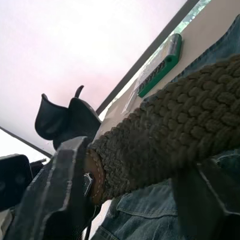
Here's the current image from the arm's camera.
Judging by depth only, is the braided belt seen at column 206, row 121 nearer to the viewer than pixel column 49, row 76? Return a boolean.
True
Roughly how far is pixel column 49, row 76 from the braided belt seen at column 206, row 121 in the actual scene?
1.182 m.
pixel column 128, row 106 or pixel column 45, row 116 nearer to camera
Pixel column 128, row 106.
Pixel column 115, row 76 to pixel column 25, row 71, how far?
0.494 m.
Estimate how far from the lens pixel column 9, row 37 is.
1.095 m.
